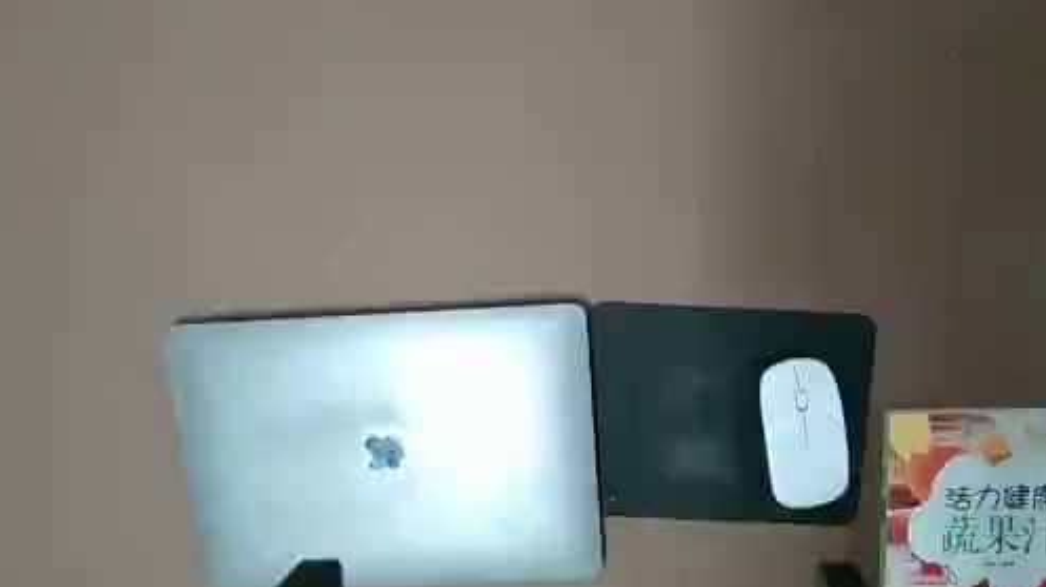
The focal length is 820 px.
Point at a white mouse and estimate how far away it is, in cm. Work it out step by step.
Position in the image: (802, 432)
Endpoints: (795, 358), (814, 506)
Apparent size = √((814 - 795)² + (506 - 358)²) = 149 px
Physical size ≈ 11.2 cm
Depth = focal length · physical size / apparent size = 820 · 11.2 / 149 = 61.6 cm
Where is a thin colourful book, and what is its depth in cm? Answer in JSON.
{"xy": [1002, 556], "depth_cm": 60.7}
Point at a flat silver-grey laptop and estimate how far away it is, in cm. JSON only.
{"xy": [384, 449], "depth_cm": 60.0}
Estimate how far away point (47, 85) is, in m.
0.56
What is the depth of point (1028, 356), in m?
0.60
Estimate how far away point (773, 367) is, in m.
0.58
